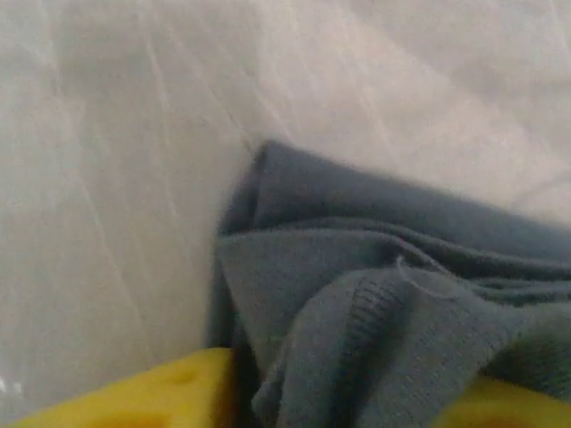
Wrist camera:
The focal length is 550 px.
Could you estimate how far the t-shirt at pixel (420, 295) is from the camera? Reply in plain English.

Maybe 7 centimetres.

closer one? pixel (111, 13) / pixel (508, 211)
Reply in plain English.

The nearer one is pixel (111, 13).

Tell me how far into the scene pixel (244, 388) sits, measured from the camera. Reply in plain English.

About 9 centimetres from the camera.

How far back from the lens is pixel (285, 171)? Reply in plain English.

9 centimetres, roughly.

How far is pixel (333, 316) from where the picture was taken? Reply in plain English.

7 centimetres or so.

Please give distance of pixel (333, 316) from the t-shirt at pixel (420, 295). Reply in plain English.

Estimated: 1 centimetre.

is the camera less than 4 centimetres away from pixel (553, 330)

No

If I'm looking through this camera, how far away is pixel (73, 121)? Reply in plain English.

Close to 8 centimetres.

